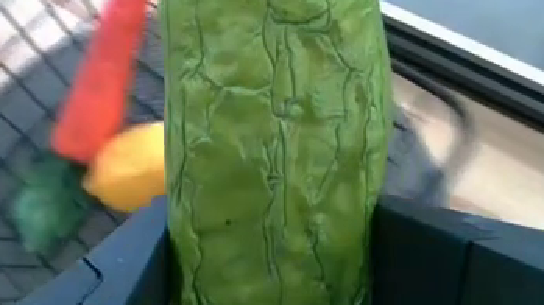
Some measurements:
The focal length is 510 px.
Q: which one closer to camera, the spot at pixel 105,157 or the spot at pixel 237,119?
A: spot at pixel 237,119
Q: What distance is the green cucumber seen at 276,111 from the camera at in mm? Just the number.
A: 79
Q: From the camera, how far is the spot at pixel 192,61 in mm? Just the number.
A: 79
Q: Seen from the camera, which is farther off, the spot at pixel 487,241 or the spot at pixel 147,134?
A: spot at pixel 147,134
Q: What's the camera depth reading for the spot at pixel 141,73 in mm? Just the number.
A: 380
Q: how far is the spot at pixel 105,157 from the green cucumber seen at 276,111 in real life
Use mm. Just the number.
A: 248
